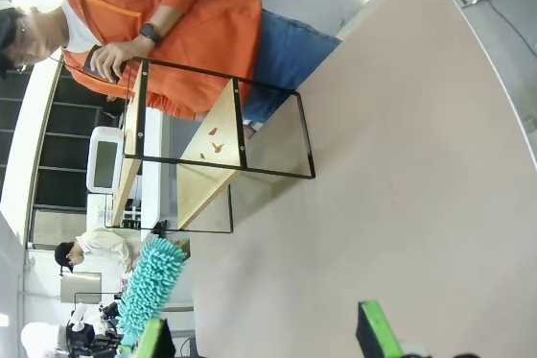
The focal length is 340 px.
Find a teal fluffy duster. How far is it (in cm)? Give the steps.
Pixel: (158, 271)
Opposite edges: (128, 283), (166, 302)
Span in the image = √((166 - 128)² + (302 - 283)²) = 42 px
True span ≈ 10.1 cm
Depth = focal length × true span / span in the image = 340 × 10.1 / 42 = 81.8 cm
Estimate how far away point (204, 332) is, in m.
1.152
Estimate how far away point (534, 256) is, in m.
0.283
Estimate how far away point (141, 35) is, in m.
0.735
